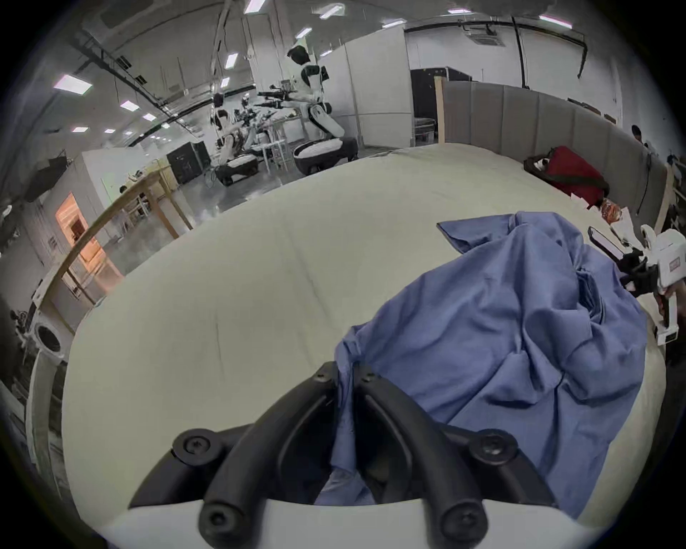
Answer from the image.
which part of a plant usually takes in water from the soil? the roots
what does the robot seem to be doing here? it seems to be handling a piece of fabric, maybe to fold or spread it out.
Say which is nearer to the lens: the blue shirt located at <501, 357> or the point at <364, 218>. The nearer one is the blue shirt located at <501, 357>.
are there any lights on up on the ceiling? yes, several
Determine the distance from the blue shirt located at <501, 357> to the pale green bed located at <259, 282>. Looks like 31.3 centimeters.
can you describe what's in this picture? a wide fisheye view of a black gripper pinching blue fabric on a pale padded surface, with other robots standing in a big, brightly lit indoor space.
